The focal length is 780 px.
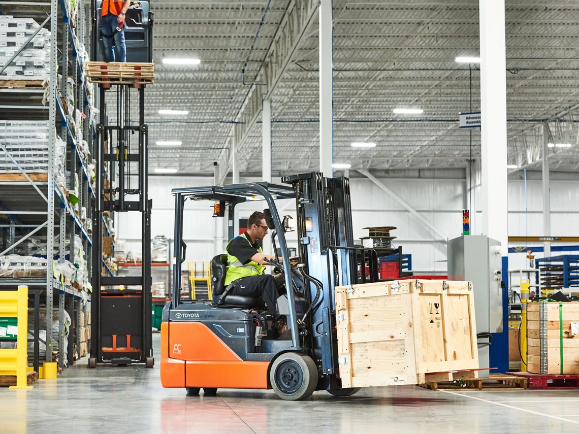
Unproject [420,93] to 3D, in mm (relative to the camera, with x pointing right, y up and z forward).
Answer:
(4518, 4247, 26636)

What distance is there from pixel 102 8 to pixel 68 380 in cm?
555

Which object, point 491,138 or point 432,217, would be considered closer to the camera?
point 491,138

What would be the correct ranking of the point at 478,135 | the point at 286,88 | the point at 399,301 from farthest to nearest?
the point at 478,135 > the point at 286,88 > the point at 399,301

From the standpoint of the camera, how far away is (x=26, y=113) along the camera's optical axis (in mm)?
11735

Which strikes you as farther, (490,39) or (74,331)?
(74,331)

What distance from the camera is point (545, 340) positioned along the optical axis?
8981 mm

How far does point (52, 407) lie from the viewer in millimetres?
7002

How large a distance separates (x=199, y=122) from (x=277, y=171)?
9867 mm

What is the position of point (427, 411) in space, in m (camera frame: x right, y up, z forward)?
(1.19, -1.68, 6.67)

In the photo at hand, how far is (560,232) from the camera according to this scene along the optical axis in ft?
126

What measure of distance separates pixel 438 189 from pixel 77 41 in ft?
90.2

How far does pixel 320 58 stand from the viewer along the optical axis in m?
14.7

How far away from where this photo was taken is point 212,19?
2004 cm

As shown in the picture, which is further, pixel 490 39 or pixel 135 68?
pixel 135 68

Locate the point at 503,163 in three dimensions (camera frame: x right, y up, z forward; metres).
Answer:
(2.59, 0.65, 9.38)

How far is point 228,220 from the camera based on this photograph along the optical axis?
346 inches

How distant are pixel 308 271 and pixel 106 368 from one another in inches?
215

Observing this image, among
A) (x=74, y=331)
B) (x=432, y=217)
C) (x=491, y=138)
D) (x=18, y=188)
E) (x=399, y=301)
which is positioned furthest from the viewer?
(x=432, y=217)

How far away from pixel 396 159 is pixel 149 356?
27080mm

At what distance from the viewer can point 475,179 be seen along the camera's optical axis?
37.9 meters

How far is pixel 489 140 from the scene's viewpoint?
30.8ft

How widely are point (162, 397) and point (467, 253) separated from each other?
3.67 metres
